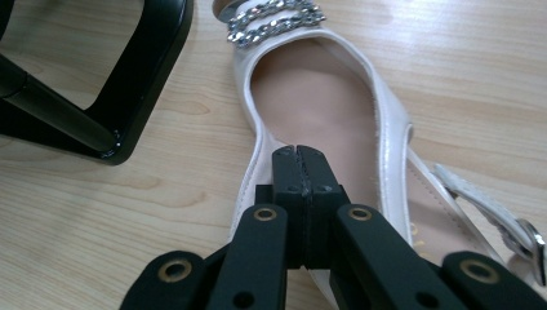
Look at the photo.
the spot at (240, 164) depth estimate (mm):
180
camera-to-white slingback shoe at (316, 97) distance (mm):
184
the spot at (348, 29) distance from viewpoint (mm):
210
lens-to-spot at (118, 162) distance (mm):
190
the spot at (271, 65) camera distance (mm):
190
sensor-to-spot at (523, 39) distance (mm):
186
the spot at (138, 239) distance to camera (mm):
171
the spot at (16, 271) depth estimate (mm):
175
